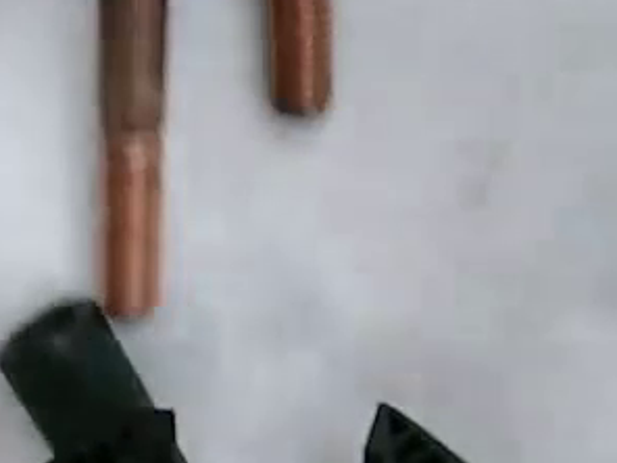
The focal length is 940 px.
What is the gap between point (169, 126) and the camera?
0.14 meters

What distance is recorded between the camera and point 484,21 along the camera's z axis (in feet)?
0.47

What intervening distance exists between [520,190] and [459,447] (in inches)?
1.78

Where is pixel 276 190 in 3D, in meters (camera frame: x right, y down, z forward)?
(-0.005, -0.006, 0.149)

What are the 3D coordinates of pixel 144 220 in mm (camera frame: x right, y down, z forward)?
(-25, -2, 142)

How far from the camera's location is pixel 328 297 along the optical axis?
0.507ft

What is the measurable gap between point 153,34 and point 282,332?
5.3 cm

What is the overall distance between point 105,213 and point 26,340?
2.3 cm

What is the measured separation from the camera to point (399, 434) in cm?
12.9

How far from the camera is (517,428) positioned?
0.532 ft

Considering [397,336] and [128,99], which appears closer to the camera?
[128,99]

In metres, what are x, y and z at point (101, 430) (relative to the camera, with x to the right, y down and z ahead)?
(-0.032, 0.031, 0.143)

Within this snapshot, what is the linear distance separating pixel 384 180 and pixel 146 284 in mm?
41

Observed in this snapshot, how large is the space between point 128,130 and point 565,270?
73 mm

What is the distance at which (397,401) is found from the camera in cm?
16.0

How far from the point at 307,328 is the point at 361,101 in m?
0.04

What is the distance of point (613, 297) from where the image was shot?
15.6 centimetres

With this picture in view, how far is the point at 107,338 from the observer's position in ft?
0.47

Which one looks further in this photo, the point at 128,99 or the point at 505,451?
the point at 505,451

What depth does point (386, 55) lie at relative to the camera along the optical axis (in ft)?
0.47

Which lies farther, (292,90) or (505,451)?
(505,451)
